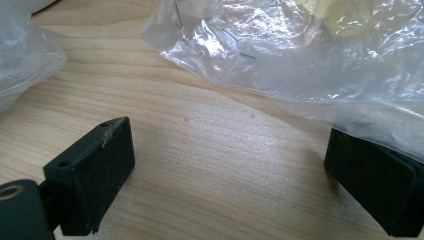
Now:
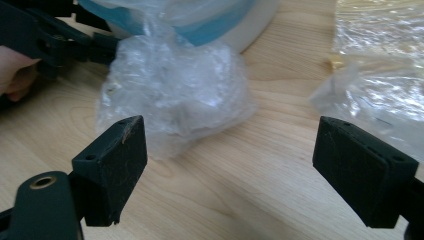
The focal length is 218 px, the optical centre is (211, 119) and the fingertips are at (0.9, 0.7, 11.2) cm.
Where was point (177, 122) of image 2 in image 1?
out of view
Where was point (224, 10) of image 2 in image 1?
out of view
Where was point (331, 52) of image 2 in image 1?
out of view
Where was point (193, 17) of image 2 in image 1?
out of view
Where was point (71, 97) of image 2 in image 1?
out of view
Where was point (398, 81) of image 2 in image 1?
[260, 3]
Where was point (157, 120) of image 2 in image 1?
out of view
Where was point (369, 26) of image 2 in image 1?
out of view
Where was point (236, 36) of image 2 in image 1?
out of view
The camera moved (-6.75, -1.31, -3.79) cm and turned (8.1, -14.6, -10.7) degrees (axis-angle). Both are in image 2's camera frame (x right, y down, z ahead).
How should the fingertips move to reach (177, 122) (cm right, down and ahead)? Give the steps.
Match in image 1: out of view, so can't triangulate
Depth ≈ 12.8 cm
Right of the camera = (x − centre x) × depth ÷ focal length = (177 − 211) × 12.8 ÷ 218 = -2.0 cm
Down from the camera = (y − centre y) × depth ÷ focal length = (122 − 119) × 12.8 ÷ 218 = 0.2 cm
Offset = (right, down, depth) − fingertips = (-2.0, 0.2, 12.8) − (0.9, 0.7, 11.2) = (-2.9, -0.5, 1.6) cm
Would the fingertips close on that exact spot? no
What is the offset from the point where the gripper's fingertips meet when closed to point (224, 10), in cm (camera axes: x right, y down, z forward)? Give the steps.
Match in image 1: out of view, so can't triangulate
Depth ≈ 15.2 cm
Right of the camera = (x − centre x) × depth ÷ focal length = (224 − 211) × 15.2 ÷ 218 = 0.9 cm
Down from the camera = (y − centre y) × depth ÷ focal length = (10 − 119) × 15.2 ÷ 218 = -7.6 cm
Offset = (right, down, depth) − fingertips = (0.9, -7.6, 15.2) − (0.9, 0.7, 11.2) = (0.0, -8.3, 4.0) cm
Would the fingertips close on that exact spot? no
